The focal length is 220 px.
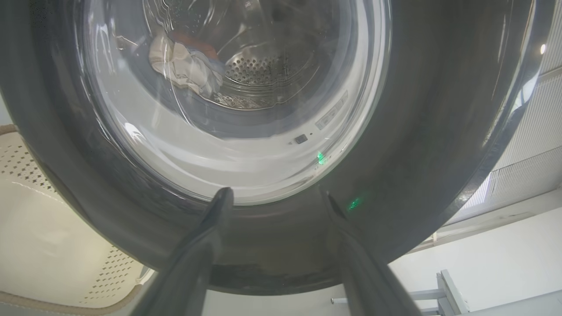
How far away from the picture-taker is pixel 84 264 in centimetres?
39.8

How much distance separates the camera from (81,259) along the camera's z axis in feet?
1.312

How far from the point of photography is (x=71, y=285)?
359mm

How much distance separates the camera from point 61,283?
355 mm
